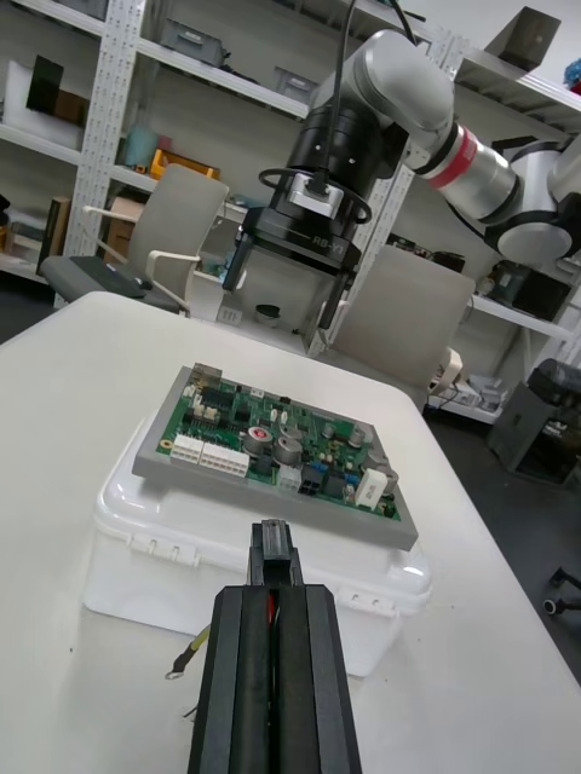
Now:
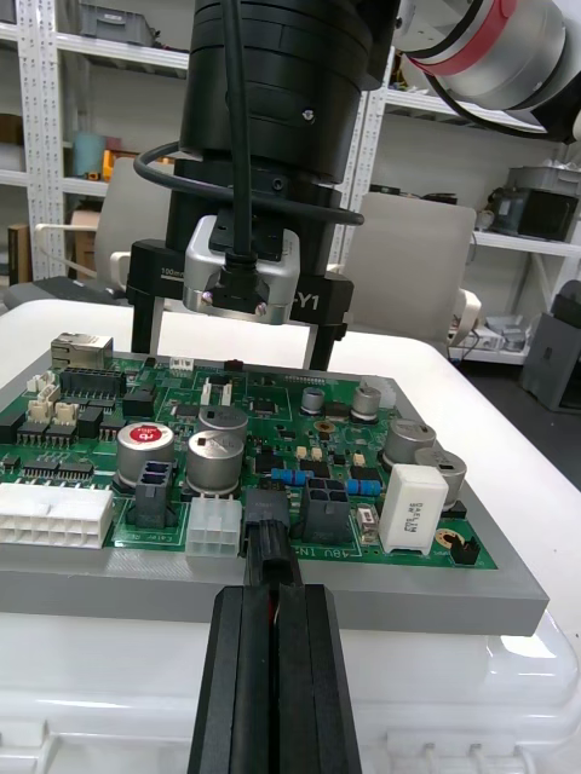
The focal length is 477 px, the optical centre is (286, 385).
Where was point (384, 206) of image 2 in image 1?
[397, 259]
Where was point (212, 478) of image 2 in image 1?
[287, 459]
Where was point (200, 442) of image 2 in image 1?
[283, 441]
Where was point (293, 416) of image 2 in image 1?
[317, 437]
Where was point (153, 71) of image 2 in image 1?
[215, 87]
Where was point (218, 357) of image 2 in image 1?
[243, 373]
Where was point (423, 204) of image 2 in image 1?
[430, 265]
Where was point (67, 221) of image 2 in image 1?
[108, 206]
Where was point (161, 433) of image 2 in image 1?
[266, 434]
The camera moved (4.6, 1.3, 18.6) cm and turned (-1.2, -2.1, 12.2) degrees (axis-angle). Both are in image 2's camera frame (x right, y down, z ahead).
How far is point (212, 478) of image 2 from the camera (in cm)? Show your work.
Match in image 1: (287, 459)
Lens distortion: small
With the camera's turn undone = (287, 459) rotated by (1.2, 2.1, -12.2) degrees = (319, 445)
Disparity in x = 319 - 212 = 107 px
Pixels from centre = 319 - 286 = 33 px
Depth = (focal length × move right - pixels from centre × move ahead) / disparity = (477 × 4.6 - 33 × 18.6) / 107 = (2194.2 - 613.8) / 107 = 1580.4 / 107 = 14.8 cm
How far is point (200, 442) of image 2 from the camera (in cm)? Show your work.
Match in image 1: (283, 441)
Lens distortion: small
With the camera's turn undone = (283, 441) rotated by (1.2, 2.1, -12.2) degrees = (311, 429)
Disparity in x = 311 - 200 = 111 px
Pixels from centre = 311 - 286 = 25 px
Depth = (focal length × move right - pixels from centre × move ahead) / disparity = (477 × 4.6 - 25 × 18.6) / 111 = (2194.2 - 465) / 111 = 1729.2 / 111 = 15.6 cm
